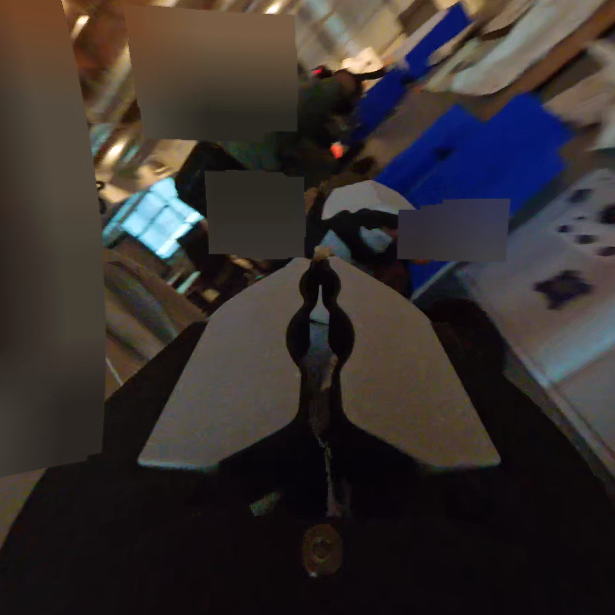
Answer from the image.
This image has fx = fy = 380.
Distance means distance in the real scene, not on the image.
Q: Compute the norm of the vector from point column 602, row 294 to point column 553, row 276.
A: Approx. 5.3 centimetres.
Q: How long would a straight line from point column 342, row 301 to point column 219, row 395 be?
A: Approx. 4.2 centimetres.
Q: Compute the depth of point column 342, row 301 in camera coordinates.
A: Approx. 10.2 centimetres.
Q: Checking: how far is point column 342, row 188 from my camera right now?
A: Approx. 24.4 centimetres.
Q: Give me the range from the camera to point column 219, row 395.
A: Approx. 7.7 centimetres.
Q: What is the true 3D distance from point column 210, row 470 to point column 342, row 188?
A: Approx. 21.1 centimetres.
Q: Camera-to-point column 553, row 276 range?
A: Approx. 32.2 centimetres.
